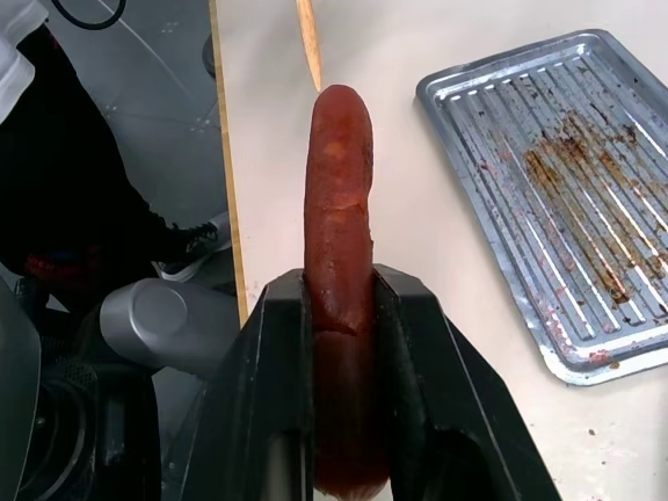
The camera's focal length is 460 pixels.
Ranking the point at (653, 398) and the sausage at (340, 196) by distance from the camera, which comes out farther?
The point at (653, 398).
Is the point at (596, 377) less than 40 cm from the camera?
Yes.
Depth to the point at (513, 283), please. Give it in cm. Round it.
25 cm.
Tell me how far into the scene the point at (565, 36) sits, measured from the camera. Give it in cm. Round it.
31 cm.
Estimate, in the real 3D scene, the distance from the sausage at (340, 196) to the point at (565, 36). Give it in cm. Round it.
30 cm.
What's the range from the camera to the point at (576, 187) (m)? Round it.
0.27 m.
